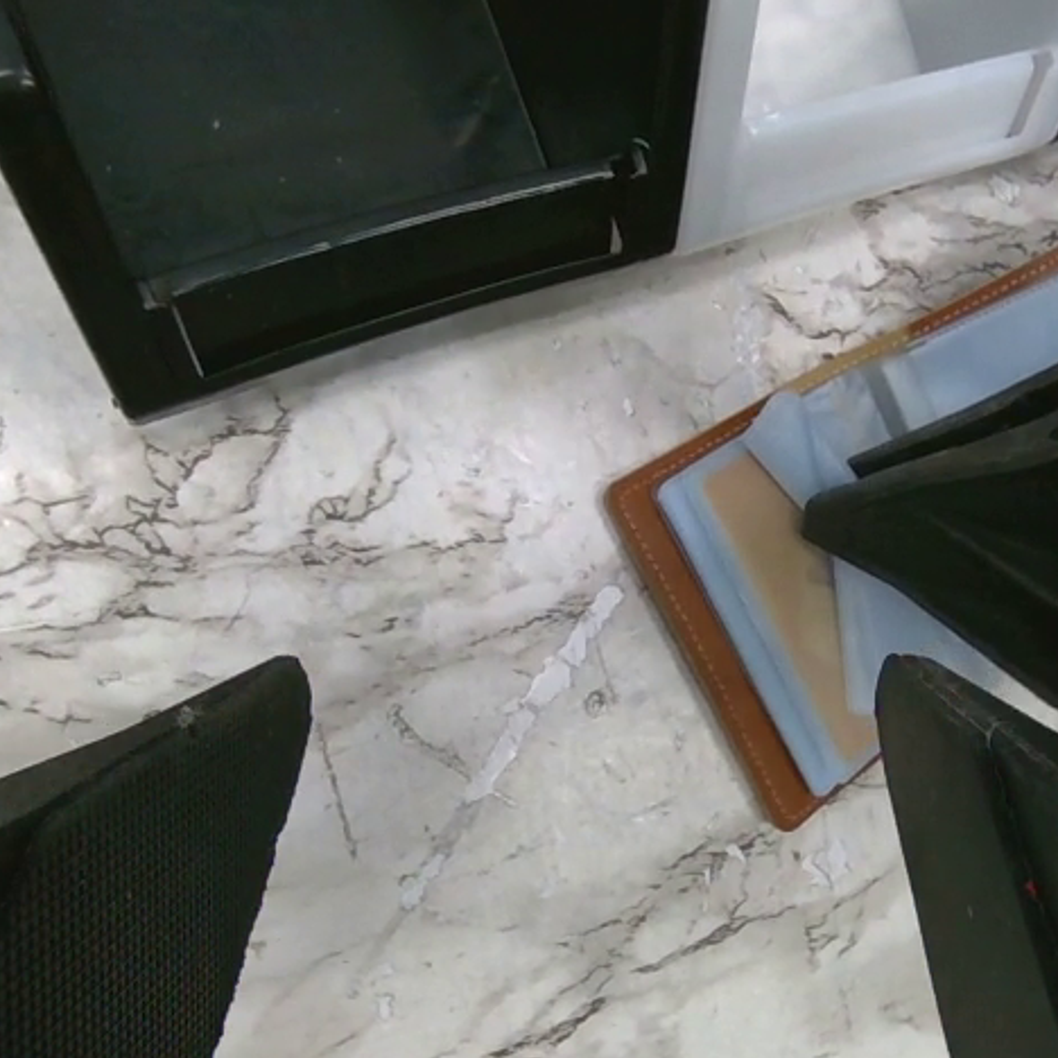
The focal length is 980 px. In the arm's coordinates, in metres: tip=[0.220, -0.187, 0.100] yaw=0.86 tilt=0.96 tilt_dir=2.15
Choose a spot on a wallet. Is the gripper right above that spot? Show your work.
Wallet: at (781, 620)
Spot straight below the gripper: (463, 644)
Gap right in the image ≈ 0.082 m
Gap up in the image ≈ 0.005 m
Image right, in the arm's axes = (cos(yaw), sin(yaw)) = (cos(0.86), sin(0.86)) = (0.652, 0.758)
Image up, in the arm's axes = (-sin(yaw), cos(yaw)) = (-0.758, 0.652)
Move = gap right × image right + gap up × image up = 0.082 × (0.652, 0.758) + 0.005 × (-0.758, 0.652) = (0.050, 0.065) m
Goal = tip + move = (0.220, -0.187) + (0.050, 0.065) = (0.270, -0.122) m
Distance to move = √(0.050² + 0.065²) = 0.082 m
Lined up (within 0.02 m)? 0.082 ≥ 0.02, so no
